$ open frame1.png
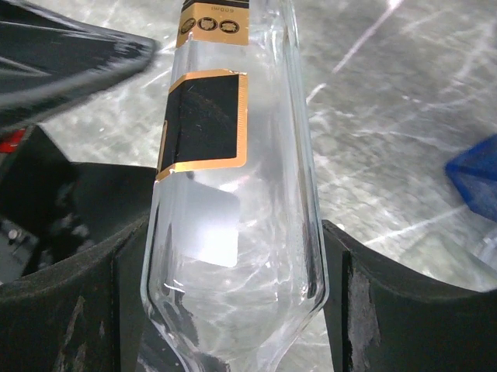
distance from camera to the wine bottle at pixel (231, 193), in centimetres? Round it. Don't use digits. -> thirteen centimetres
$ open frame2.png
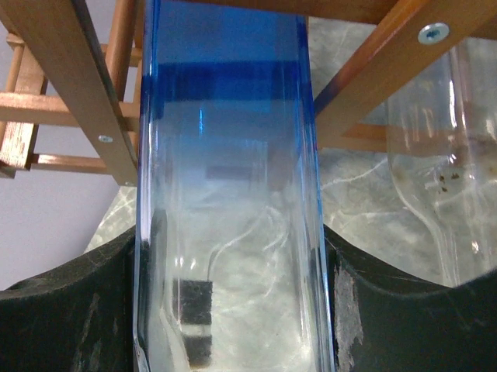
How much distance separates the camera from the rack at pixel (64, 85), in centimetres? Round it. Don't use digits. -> twelve centimetres
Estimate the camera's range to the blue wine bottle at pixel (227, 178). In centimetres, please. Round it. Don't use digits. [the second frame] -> eleven centimetres
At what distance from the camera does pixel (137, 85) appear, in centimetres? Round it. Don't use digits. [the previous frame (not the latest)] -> thirty-seven centimetres
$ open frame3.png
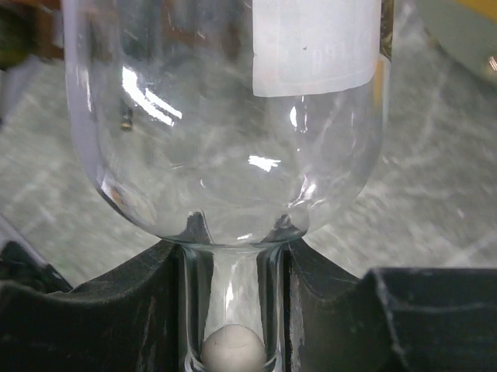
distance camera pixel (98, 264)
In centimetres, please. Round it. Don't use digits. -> forty-seven centimetres
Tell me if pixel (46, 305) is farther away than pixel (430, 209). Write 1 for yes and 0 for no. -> 0
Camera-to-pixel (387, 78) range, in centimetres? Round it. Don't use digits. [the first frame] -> thirty-three centimetres
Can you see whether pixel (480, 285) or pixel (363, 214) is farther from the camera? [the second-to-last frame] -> pixel (363, 214)
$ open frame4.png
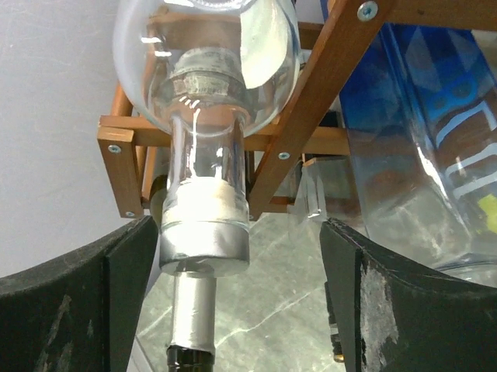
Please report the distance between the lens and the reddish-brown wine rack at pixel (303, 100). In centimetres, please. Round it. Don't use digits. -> eighteen centimetres
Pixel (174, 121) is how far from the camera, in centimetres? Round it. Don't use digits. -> fifteen centimetres
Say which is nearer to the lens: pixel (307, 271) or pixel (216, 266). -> pixel (216, 266)
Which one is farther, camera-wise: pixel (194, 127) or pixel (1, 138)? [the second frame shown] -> pixel (1, 138)
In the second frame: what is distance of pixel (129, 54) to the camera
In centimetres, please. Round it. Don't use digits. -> nineteen centimetres
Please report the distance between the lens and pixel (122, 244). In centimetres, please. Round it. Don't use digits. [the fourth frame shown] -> eleven centimetres
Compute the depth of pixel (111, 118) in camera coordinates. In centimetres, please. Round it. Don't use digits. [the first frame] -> thirty-eight centimetres
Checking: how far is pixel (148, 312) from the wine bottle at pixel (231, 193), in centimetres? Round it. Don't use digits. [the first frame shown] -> five centimetres
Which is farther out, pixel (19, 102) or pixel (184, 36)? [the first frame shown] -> pixel (184, 36)
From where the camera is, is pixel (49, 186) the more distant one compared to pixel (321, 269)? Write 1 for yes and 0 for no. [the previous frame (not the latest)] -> 1
